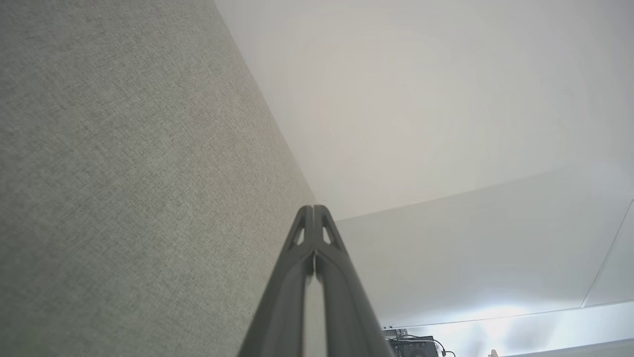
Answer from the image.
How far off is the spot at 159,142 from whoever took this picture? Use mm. 178 millimeters
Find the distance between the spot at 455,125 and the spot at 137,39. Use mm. 666 millimeters
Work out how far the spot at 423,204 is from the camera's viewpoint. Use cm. 79.7 centimeters
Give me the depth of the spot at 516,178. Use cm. 70.2 centimeters
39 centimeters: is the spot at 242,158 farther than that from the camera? no
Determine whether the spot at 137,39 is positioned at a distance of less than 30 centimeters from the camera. yes
